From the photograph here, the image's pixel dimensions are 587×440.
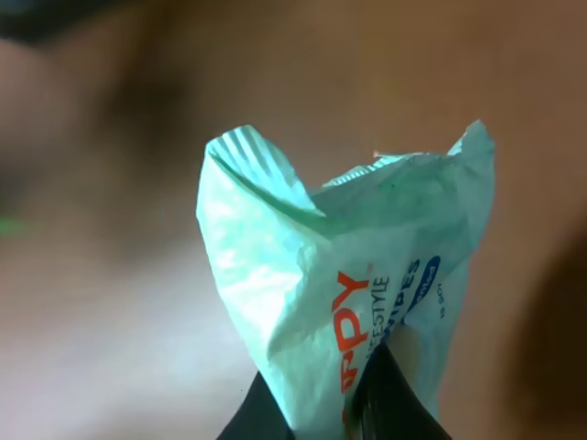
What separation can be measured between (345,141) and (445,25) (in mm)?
80

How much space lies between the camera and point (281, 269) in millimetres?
66

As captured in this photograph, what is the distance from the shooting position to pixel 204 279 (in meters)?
0.232

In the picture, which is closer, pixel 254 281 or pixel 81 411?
pixel 254 281

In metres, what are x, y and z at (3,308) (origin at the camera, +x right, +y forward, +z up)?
(-0.206, 0.292, -0.063)

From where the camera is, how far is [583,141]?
0.169m

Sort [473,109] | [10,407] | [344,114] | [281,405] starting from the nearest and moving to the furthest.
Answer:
[281,405], [473,109], [344,114], [10,407]

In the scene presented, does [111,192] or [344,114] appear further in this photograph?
[111,192]

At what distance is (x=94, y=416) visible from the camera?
0.245 metres

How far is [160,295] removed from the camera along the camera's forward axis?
0.793 feet

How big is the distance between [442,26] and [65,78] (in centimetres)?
27.6

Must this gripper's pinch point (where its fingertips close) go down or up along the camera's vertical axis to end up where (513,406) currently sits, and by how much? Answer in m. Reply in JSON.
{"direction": "down", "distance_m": 0.045}

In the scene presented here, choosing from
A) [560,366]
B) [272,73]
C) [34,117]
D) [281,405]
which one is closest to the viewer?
[281,405]

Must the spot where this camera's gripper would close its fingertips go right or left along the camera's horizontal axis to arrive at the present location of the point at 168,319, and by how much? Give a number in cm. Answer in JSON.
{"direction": "left", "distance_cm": 7.8}

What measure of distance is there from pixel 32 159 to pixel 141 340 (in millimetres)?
173

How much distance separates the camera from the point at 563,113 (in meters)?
0.174

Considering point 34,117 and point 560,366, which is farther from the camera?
point 34,117

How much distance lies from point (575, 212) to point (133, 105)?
269 millimetres

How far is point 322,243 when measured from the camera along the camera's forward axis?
63 millimetres

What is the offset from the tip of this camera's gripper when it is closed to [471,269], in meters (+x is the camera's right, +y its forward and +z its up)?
(0.077, 0.083, 0.012)

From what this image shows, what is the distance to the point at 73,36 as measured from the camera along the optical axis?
0.318 metres

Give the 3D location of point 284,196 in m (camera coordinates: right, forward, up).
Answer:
(-0.001, 0.070, 0.004)

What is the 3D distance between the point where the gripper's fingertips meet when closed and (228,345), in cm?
13.4

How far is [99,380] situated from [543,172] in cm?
27.2

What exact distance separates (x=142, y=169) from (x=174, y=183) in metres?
0.029

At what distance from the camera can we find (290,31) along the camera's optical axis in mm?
240

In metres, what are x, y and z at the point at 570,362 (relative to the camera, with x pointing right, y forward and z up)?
(0.115, 0.157, -0.059)
